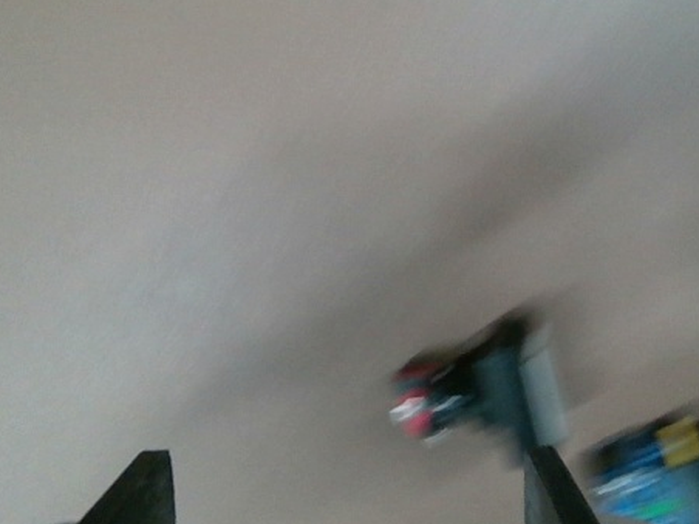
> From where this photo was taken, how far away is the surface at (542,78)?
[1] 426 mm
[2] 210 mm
[2] 210 mm
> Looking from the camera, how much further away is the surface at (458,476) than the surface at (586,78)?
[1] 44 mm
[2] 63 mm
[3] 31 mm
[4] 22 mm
[2] 63 mm
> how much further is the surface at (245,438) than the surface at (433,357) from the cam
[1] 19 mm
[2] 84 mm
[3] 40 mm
[3] 40 mm
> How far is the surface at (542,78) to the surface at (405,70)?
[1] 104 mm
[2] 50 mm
[2] 50 mm
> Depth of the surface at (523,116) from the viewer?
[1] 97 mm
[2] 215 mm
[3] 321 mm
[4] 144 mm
[2] 215 mm
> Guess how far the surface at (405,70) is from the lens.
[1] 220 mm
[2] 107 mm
[1] 220 mm
